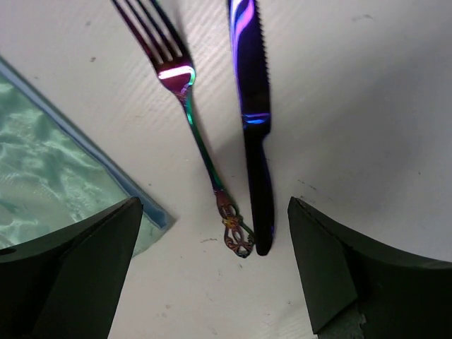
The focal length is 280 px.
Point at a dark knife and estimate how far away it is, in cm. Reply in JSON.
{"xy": [247, 42], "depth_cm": 16.3}
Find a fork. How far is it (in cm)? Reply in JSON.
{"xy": [173, 65], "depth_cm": 17.7}
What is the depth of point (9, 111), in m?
0.219
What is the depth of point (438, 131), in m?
0.165
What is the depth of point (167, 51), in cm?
17.5
